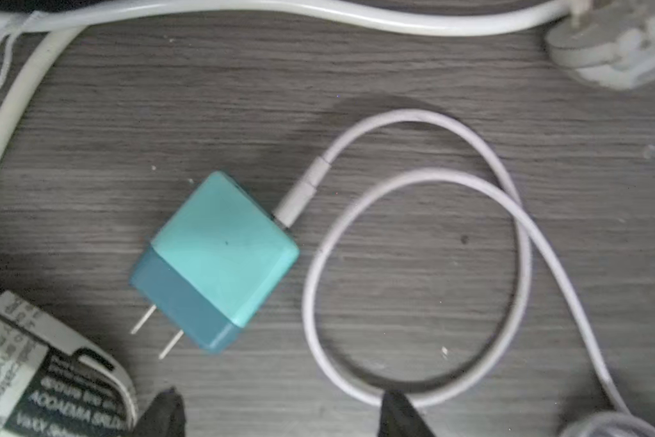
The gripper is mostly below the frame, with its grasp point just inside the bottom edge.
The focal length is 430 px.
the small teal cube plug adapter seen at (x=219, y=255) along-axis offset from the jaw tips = 5 cm
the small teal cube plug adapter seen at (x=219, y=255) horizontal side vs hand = Left
